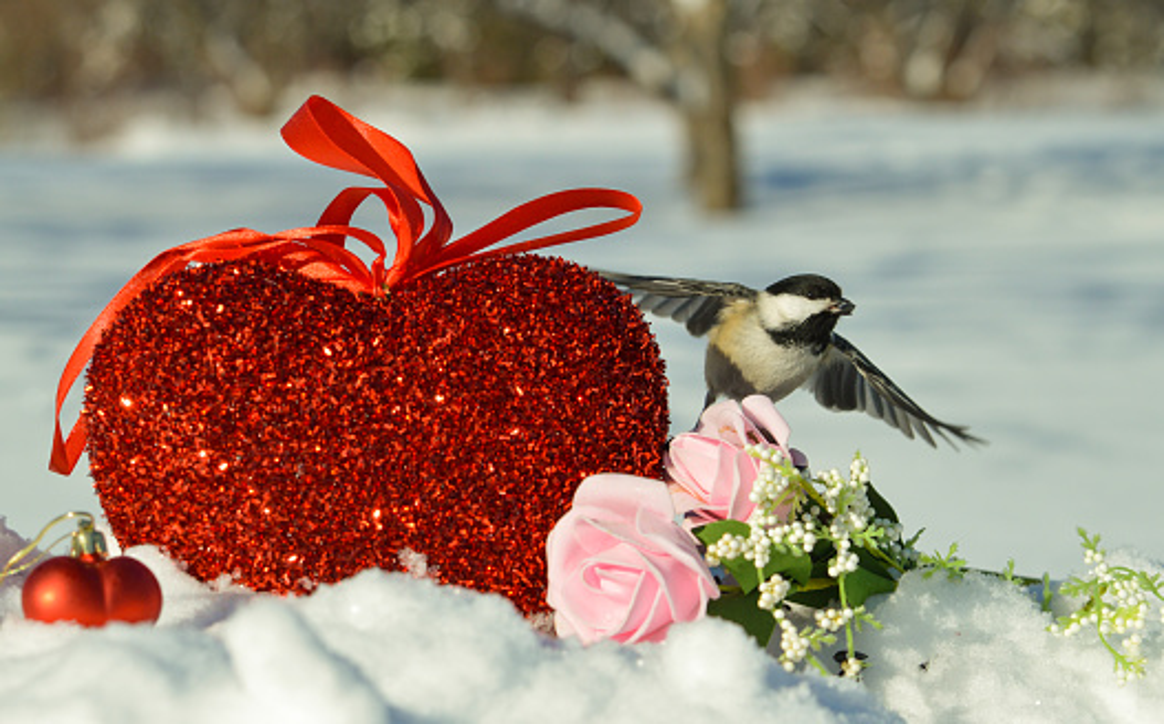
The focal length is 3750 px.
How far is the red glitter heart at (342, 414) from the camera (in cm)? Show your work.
Opposite edges: (88, 425), (669, 425)
True span ≈ 17.6 cm
Span in pixels = 669 - 88 = 581 px
Distance = focal length × true span / span in pixels = 3750 × 17.6 / 581 = 113.6 cm
